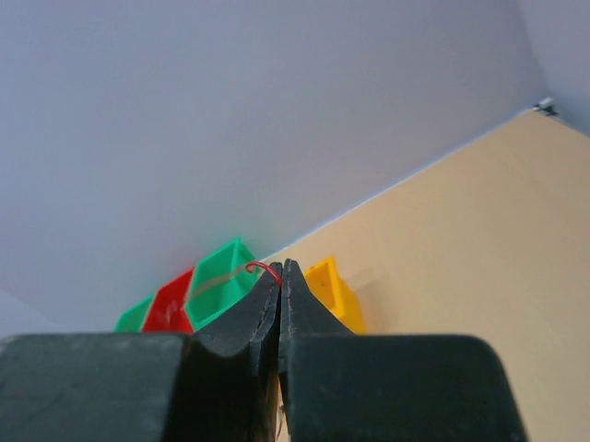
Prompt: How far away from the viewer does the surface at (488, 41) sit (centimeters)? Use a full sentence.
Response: The distance between the lens and the surface at (488, 41) is 55.7 centimeters.

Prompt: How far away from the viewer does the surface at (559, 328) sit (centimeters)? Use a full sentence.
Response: The distance between the lens and the surface at (559, 328) is 33.7 centimeters.

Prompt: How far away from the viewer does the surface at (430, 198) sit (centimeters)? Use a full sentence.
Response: The distance between the lens and the surface at (430, 198) is 60.0 centimeters.

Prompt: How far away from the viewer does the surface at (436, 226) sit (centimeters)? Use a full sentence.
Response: The distance between the lens and the surface at (436, 226) is 54.1 centimeters.

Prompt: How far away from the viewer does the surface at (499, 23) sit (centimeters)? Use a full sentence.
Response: The distance between the lens and the surface at (499, 23) is 54.2 centimeters.

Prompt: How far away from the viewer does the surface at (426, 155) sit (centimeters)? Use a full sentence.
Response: The distance between the lens and the surface at (426, 155) is 66.2 centimeters.

